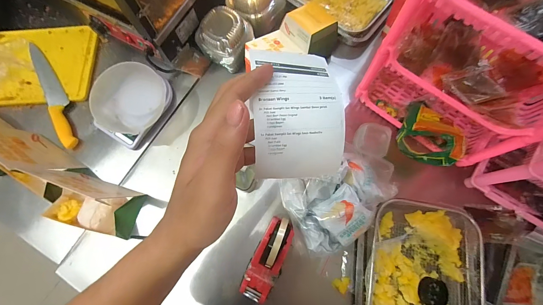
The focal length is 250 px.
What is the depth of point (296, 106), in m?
0.21
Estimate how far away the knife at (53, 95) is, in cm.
68.1
